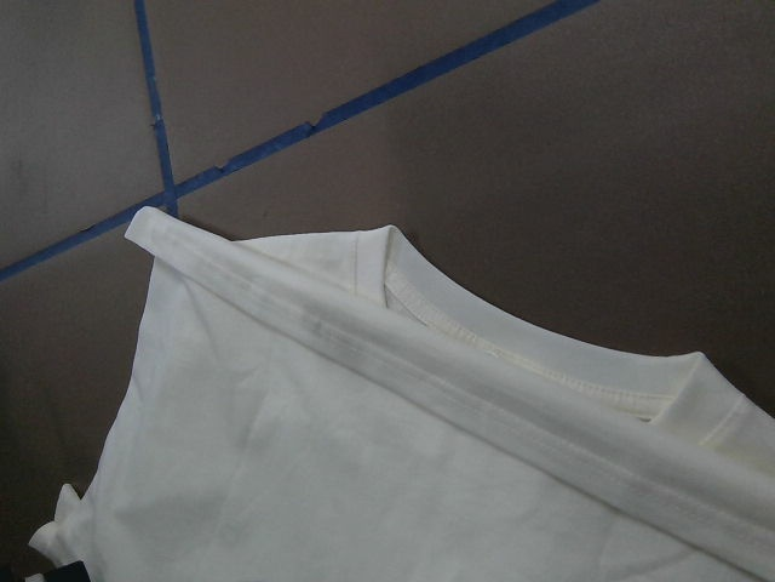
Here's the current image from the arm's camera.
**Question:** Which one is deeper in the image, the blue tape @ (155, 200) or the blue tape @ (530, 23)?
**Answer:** blue tape @ (155, 200)

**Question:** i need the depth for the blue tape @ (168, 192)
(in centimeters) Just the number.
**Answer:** 40.1

